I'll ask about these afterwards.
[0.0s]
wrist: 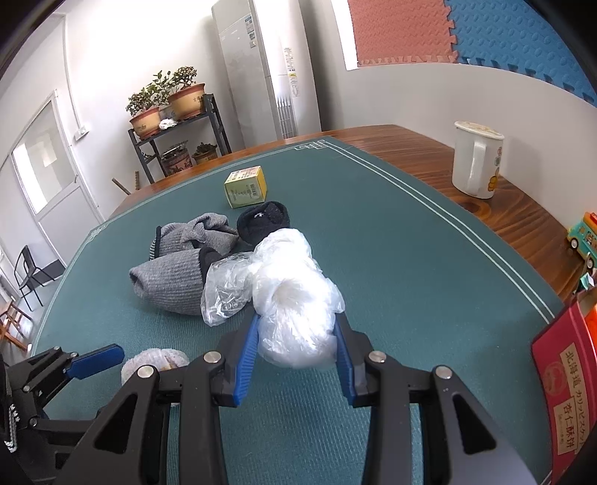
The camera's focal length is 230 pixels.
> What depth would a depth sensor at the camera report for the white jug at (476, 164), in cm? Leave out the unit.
21.4
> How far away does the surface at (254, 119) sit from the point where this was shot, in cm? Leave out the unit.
122.0
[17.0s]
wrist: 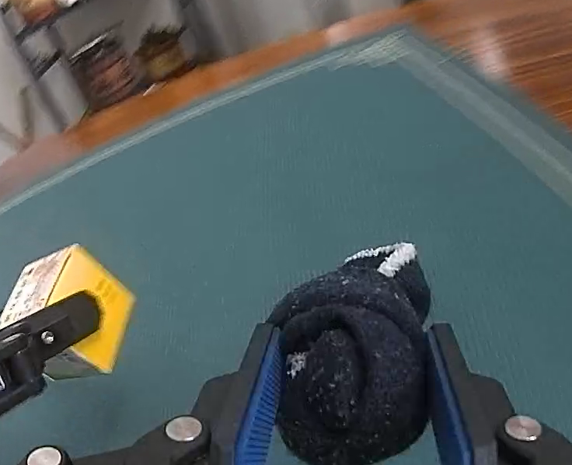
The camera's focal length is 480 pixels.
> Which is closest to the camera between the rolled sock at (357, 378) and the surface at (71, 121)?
rolled sock at (357, 378)
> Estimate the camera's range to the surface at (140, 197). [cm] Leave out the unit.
44.3
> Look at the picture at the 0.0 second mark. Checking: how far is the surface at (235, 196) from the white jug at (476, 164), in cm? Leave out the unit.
35.0
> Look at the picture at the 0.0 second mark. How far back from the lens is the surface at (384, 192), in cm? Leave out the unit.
29.1
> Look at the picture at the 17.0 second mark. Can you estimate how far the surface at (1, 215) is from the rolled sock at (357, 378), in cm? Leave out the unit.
61.1
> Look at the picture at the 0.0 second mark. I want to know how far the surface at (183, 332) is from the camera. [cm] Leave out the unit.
18.3
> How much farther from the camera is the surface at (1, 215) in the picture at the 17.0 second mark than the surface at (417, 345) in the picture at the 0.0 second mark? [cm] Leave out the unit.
43.1
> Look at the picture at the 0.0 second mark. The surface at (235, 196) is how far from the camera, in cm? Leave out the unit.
32.5
